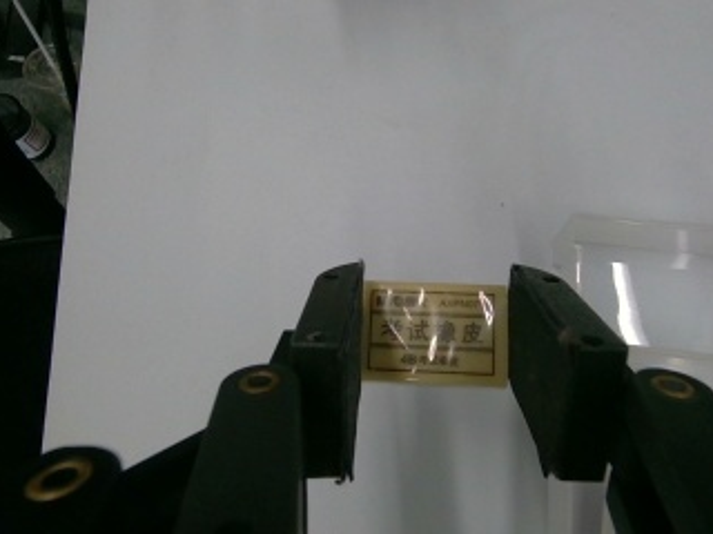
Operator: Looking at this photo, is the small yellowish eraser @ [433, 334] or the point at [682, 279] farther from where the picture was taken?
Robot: The point at [682, 279].
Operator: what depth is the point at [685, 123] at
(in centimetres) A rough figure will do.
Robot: 18 centimetres.
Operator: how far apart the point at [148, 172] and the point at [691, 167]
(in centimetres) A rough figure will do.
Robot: 21 centimetres.
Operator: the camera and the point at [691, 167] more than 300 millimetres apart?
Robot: No.
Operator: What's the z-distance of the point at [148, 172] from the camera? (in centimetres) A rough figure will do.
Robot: 19 centimetres.
